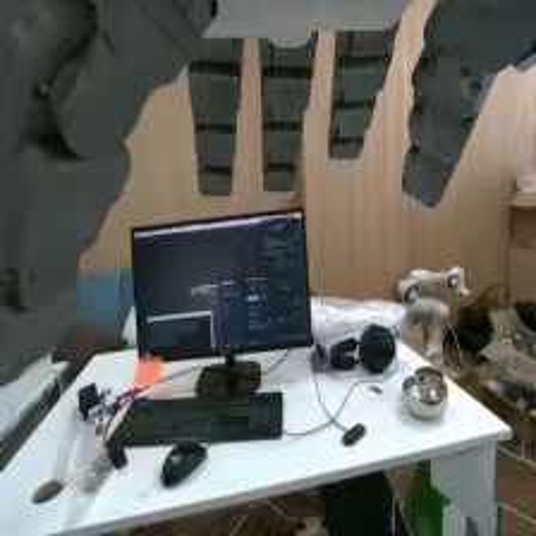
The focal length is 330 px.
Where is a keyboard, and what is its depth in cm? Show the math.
Position in the image: (209, 419)
Endpoints: (116, 425), (281, 412)
Apparent span = sqrt((281 - 116)^2 + (425 - 412)^2) = 166 px
True span ≈ 44.5 cm
Depth = focal length * true span / apparent span = 330 * 44.5 / 166 = 88.5 cm
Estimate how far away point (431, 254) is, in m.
2.942
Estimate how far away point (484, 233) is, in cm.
304.1
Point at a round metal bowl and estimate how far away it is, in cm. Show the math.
Position in the image: (424, 393)
Endpoints: (405, 397), (446, 397)
Apparent span = 446 - 405 = 41 px
True span ≈ 10.1 cm
Depth = focal length * true span / apparent span = 330 * 10.1 / 41 = 81.3 cm
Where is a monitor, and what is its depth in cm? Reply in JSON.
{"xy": [221, 288], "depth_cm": 101.9}
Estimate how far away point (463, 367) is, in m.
2.746
